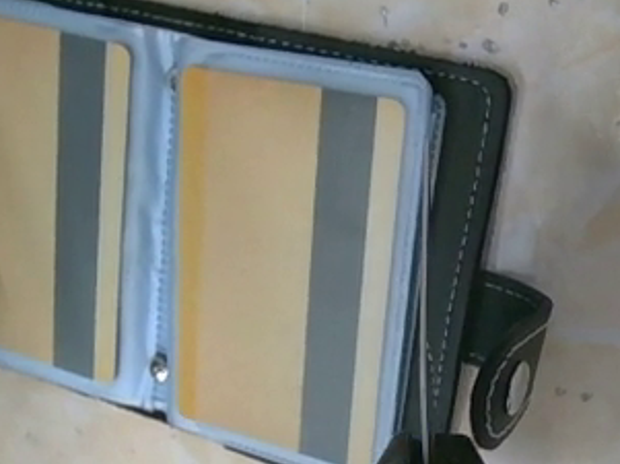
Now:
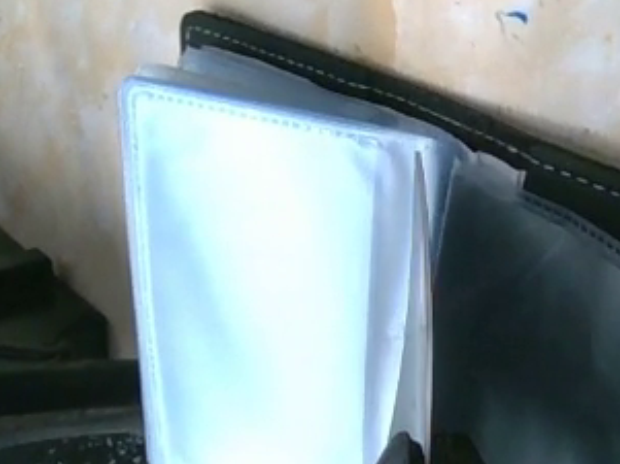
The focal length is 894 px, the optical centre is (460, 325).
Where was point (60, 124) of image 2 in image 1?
out of view
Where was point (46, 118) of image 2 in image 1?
out of view
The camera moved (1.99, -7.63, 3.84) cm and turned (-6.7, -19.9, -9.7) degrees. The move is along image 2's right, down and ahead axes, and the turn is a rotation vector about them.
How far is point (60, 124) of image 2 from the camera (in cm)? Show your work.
In image 1: out of view, so can't triangulate
Depth ~ 26.8 cm
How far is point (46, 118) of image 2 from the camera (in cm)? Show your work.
In image 1: out of view, so can't triangulate
Depth ~ 27.3 cm
